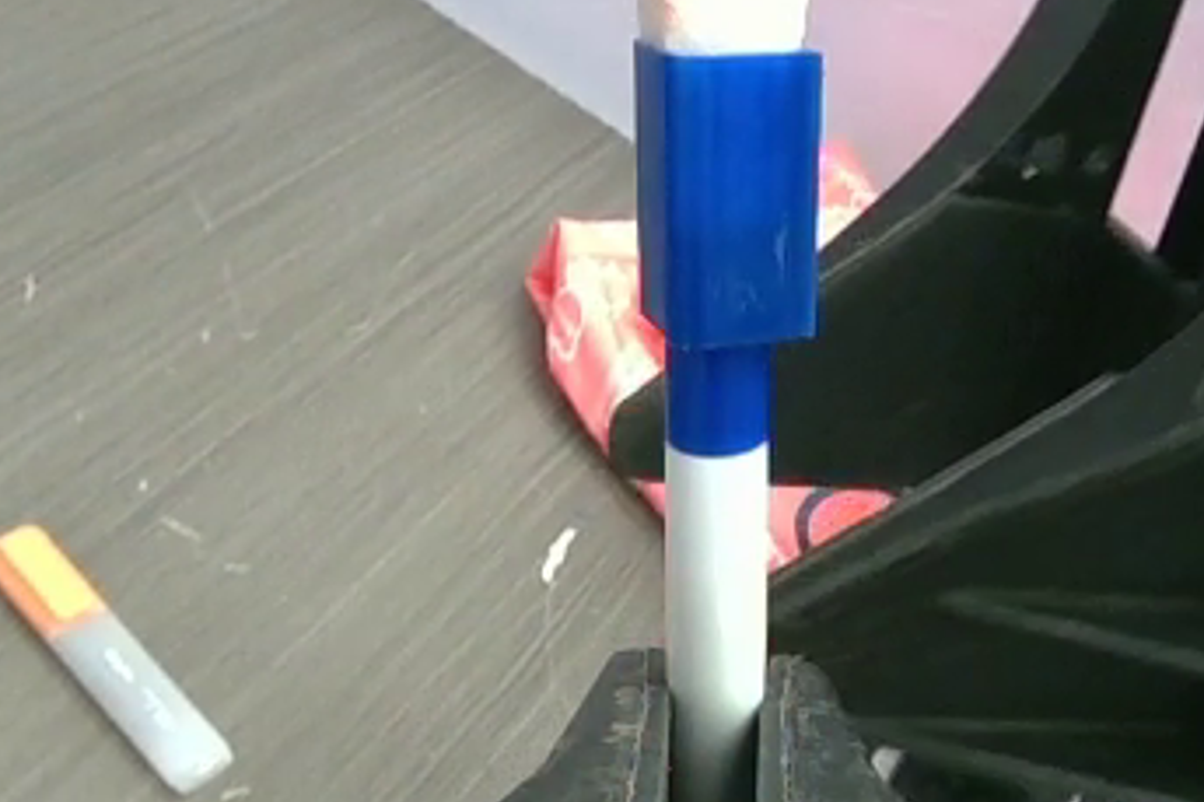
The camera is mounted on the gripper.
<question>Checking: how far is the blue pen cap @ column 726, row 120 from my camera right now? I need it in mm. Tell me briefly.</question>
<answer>The z-distance from the camera to the blue pen cap @ column 726, row 120 is 104 mm.</answer>
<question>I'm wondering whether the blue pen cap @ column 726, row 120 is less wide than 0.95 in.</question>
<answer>Yep</answer>
